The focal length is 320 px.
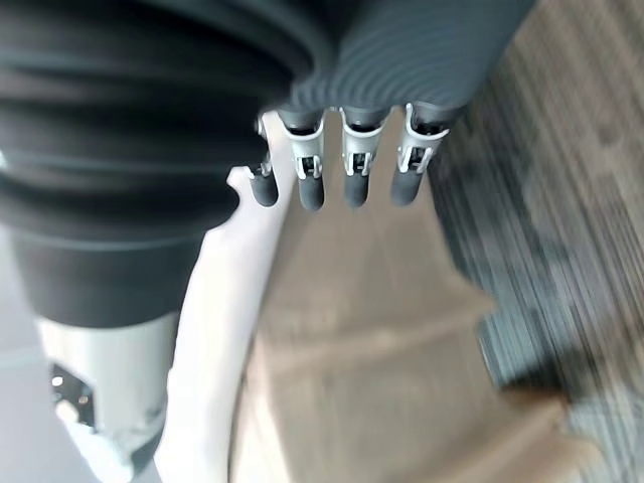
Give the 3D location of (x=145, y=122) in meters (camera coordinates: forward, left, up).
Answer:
(0.049, 0.025, 0.021)

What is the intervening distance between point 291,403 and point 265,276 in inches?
5.33

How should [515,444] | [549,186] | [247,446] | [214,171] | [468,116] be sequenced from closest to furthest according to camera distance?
[214,171] < [247,446] < [515,444] < [549,186] < [468,116]

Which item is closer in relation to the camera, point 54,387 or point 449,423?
point 54,387

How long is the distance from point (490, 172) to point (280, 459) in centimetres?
67.8

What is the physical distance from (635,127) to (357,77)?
699mm

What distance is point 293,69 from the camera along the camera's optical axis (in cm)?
6.1

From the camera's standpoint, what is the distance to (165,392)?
0.256ft

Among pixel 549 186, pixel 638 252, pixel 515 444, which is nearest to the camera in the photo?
pixel 515 444

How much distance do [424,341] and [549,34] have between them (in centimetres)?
63.7

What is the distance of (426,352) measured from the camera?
41.4 centimetres

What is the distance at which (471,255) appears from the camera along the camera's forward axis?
0.720 m

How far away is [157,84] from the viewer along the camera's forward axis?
1.85 inches

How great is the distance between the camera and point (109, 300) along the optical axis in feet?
0.199

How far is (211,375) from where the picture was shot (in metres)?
0.336

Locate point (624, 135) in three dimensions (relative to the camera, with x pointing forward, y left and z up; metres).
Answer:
(0.517, -0.524, 0.201)

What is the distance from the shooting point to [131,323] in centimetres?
6.5

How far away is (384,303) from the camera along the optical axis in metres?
0.412

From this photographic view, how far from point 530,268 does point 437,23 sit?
27.86 inches

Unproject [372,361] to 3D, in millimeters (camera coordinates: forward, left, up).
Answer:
(376, -78, -124)

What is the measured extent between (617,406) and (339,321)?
535 mm

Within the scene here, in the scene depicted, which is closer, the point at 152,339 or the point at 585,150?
the point at 152,339

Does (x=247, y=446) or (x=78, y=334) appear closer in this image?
(x=78, y=334)
